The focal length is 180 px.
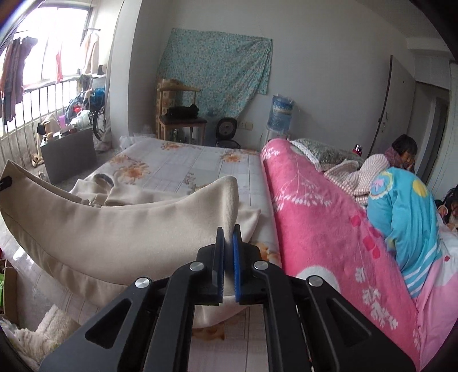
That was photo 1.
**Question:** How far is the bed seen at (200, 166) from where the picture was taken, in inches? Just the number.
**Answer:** 24.2

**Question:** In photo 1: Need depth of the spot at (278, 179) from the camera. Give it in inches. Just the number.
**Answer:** 22.5

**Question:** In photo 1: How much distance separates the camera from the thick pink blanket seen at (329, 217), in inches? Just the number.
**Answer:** 15.8

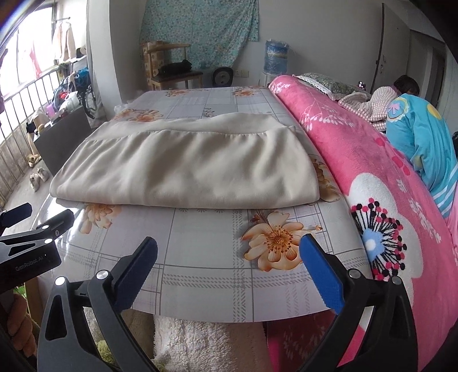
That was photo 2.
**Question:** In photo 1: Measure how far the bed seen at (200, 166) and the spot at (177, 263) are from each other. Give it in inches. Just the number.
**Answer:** 19.9

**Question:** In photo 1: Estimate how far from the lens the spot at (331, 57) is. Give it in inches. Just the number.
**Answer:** 55.2

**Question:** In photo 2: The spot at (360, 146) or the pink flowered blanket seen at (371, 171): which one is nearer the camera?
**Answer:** pink flowered blanket seen at (371, 171)

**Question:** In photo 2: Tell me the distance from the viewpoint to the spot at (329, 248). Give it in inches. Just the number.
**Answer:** 7.0

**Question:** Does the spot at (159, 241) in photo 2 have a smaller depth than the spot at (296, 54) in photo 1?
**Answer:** Yes

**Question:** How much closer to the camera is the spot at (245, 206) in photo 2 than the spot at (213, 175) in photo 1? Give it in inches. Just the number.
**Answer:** 13.5

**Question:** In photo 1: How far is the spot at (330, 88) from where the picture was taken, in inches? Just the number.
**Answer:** 63.6

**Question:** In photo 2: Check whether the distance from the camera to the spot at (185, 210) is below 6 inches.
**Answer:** No

